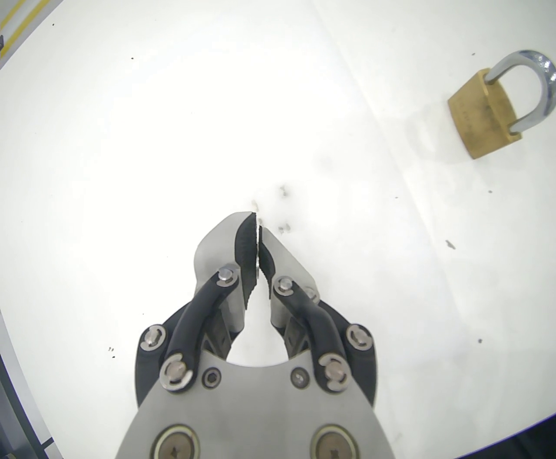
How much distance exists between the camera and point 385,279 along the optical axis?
0.142m

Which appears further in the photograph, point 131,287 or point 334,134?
point 131,287

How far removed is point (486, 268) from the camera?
131 millimetres

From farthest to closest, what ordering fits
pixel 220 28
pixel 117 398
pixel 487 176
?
pixel 117 398 → pixel 220 28 → pixel 487 176

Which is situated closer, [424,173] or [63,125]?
[424,173]

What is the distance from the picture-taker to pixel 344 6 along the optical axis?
146 mm

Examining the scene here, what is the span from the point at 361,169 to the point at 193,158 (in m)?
0.132

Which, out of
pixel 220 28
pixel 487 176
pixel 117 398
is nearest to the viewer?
pixel 487 176

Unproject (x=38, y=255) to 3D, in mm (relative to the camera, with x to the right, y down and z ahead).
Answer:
(-251, 26, 214)

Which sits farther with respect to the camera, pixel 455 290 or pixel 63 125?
pixel 63 125

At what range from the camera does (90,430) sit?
20.5 centimetres

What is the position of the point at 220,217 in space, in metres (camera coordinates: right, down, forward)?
(-0.034, -0.011, 0.166)

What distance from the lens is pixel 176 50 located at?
0.175 metres

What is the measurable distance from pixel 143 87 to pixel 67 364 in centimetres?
29.9

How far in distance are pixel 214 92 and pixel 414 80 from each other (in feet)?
0.496

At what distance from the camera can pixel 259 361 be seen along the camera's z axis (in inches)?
6.22

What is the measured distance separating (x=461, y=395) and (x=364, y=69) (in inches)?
9.67

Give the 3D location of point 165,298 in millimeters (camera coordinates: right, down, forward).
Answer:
(-84, 58, 177)

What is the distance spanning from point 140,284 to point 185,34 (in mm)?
227

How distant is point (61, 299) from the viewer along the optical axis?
207mm

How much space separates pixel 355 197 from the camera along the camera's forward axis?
146 millimetres

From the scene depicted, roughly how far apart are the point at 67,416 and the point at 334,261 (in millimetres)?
350

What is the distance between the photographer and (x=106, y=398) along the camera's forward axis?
19.7cm
